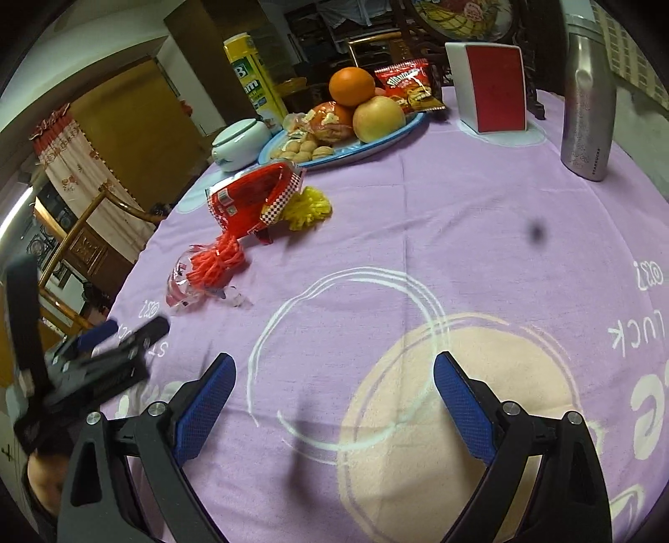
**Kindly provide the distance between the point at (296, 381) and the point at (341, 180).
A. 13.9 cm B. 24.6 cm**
B

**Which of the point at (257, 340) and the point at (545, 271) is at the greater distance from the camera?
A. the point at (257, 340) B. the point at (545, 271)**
A

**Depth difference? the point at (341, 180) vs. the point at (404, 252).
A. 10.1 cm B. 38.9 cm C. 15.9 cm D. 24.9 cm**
A

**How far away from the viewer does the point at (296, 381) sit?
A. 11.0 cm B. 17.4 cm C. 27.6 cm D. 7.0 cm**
B

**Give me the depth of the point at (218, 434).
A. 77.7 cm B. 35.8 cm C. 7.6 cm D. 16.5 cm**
D

